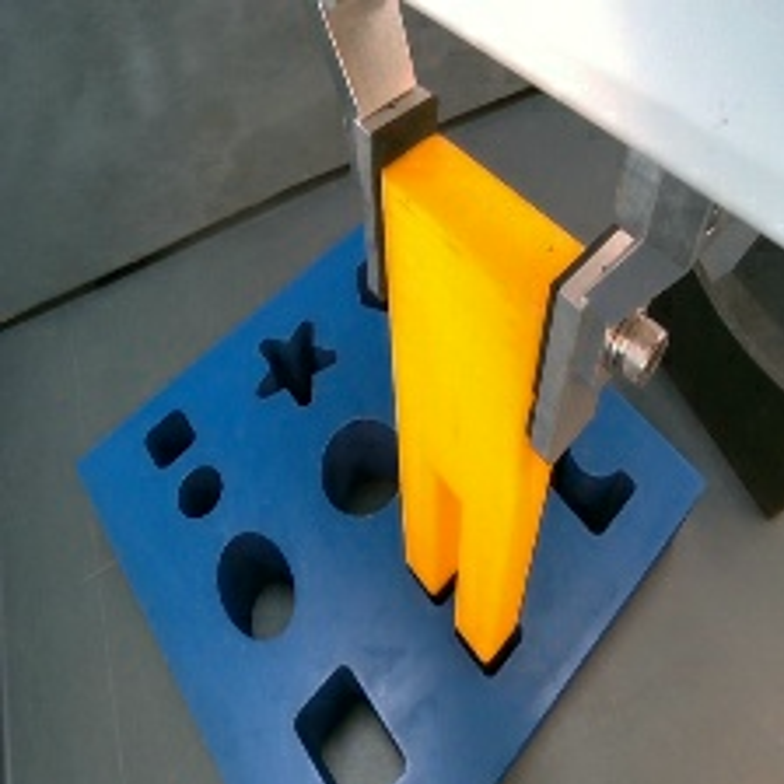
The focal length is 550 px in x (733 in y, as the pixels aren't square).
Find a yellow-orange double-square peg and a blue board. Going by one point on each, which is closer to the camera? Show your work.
Yellow-orange double-square peg: at (470, 267), depth ≈ 12.3 cm
Blue board: at (236, 481), depth ≈ 27.6 cm
Comparison: 12.3 < 27.6
Closer to the camera: yellow-orange double-square peg
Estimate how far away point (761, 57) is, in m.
0.063
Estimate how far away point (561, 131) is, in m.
0.456
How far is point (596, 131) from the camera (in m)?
0.454
